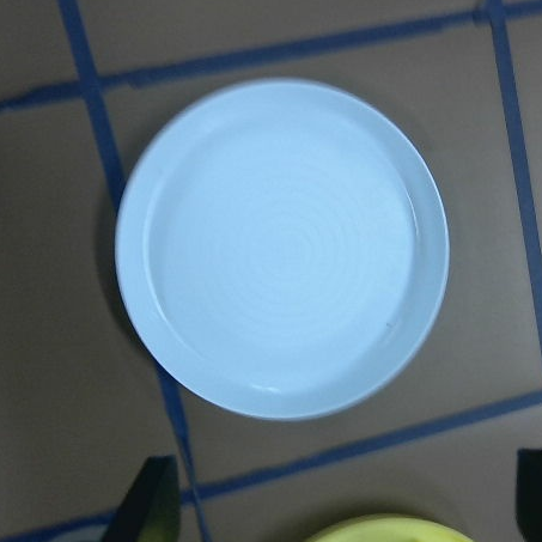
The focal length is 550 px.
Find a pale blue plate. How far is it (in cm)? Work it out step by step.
Pixel: (282, 247)
Edges: (282, 79), (282, 420)
Size in the image = 420 - 79 = 341 px
Physical size: about 19.9 cm
Depth = focal length * physical size / size in the image = 550 * 19.9 / 341 = 32.1 cm
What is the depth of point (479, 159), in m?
0.342
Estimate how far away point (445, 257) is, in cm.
33.7
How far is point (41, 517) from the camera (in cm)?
32.5
